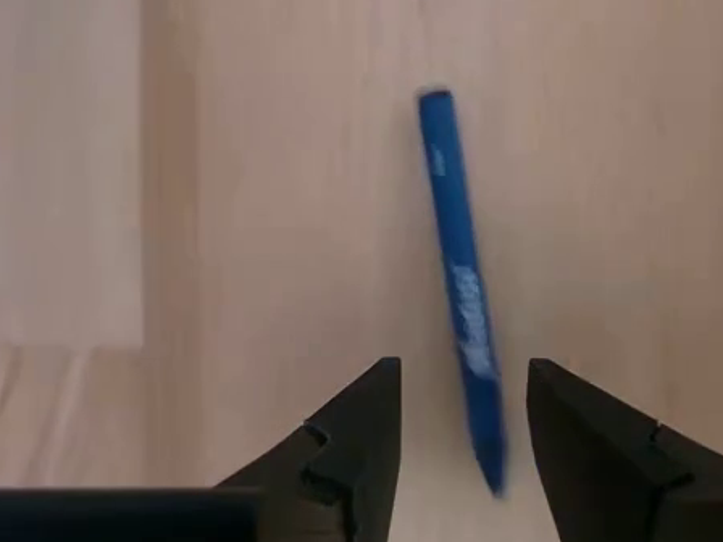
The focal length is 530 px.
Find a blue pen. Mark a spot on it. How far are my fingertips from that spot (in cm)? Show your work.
Where the fingertips would meet: pixel (471, 377), depth: about 10.9 cm
Blue pen: pixel (480, 371), depth: about 11.1 cm
Forward = object depth - fingertip depth = 11.1 - 10.9 = 0.2 cm
Right of the fingertips: about 0.2 cm
Down from the fingertips: about -0.1 cm
Straight-line distance = sqrt(forward^2 + right^2 + down^2) = sqrt(0.2^2 + 0.2^2 + (-0.1)^2) = 0.3 cm
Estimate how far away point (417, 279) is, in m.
0.11
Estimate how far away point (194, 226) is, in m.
0.12
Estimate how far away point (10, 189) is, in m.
0.12
